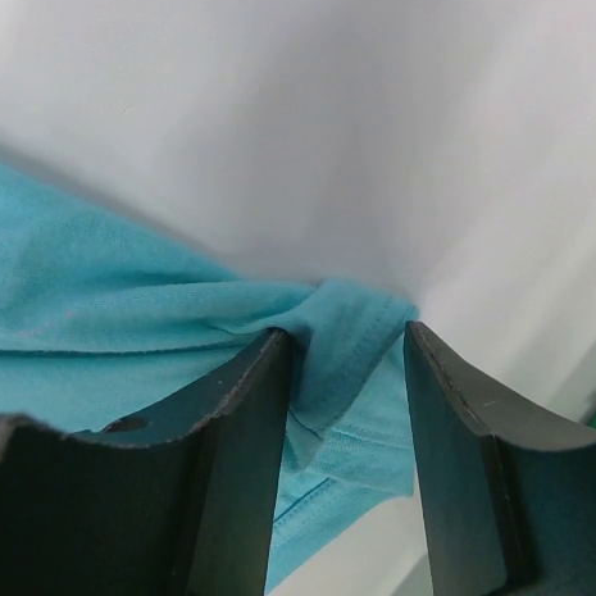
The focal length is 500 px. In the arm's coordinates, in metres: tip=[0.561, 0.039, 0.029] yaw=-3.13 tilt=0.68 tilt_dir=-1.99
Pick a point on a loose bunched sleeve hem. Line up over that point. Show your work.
Loose bunched sleeve hem: pixel (347, 327)
Going straight down, the gripper lands at: (342, 349)
Gap right in the image ≈ 0.002 m
Gap up in the image ≈ 0.007 m
Image right, in the arm's axes = (cos(yaw), sin(yaw)) = (cos(-3.13), sin(-3.13)) = (-1.000, -0.012)
Image up, in the arm's axes = (-sin(yaw), cos(yaw)) = (0.012, -1.000)
Move = gap right × image right + gap up × image up = 0.002 × (-1.000, -0.012) + 0.007 × (0.012, -1.000) = (-0.002, -0.007) m
Target = tip + move = (0.561, 0.039) + (-0.002, -0.007) = (0.559, 0.032) m
Distance to move = √((-0.002)² + (-0.007)²) = 0.007 m
Lined up before moving (within 0.02 m)? 0.007 < 0.02, so yes
